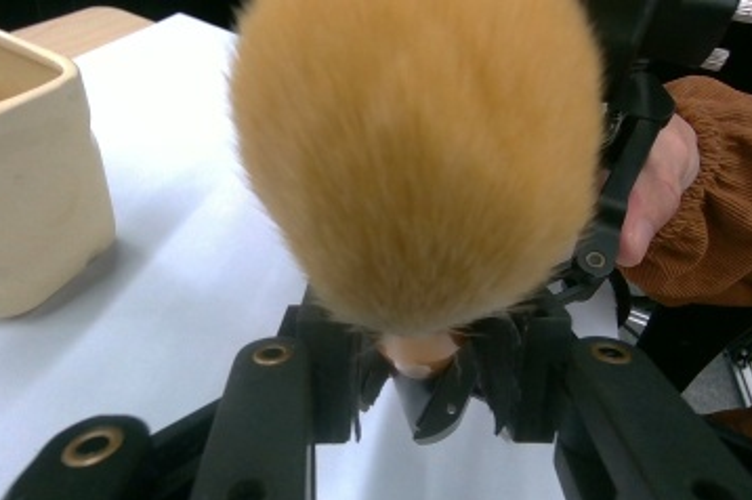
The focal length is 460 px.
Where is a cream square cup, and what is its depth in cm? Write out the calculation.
Location: (19, 221)
Edges: (21, 40), (21, 311)
Apparent size = 311 - 40 = 271 px
Actual size ≈ 12.6 cm
Distance = focal length * actual size / apparent size = 460 * 12.6 / 271 = 21.4 cm
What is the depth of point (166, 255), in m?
0.276
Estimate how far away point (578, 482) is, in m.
0.068
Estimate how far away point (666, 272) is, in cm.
25.3
